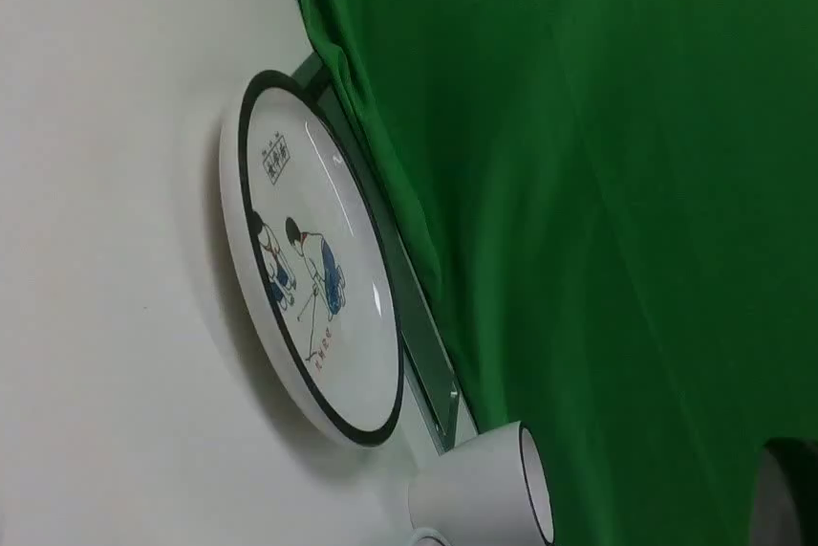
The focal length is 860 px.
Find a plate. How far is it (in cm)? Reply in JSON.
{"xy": [296, 212], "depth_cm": 44.3}
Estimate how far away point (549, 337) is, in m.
0.72
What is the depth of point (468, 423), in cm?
72.9
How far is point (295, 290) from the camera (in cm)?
41.7
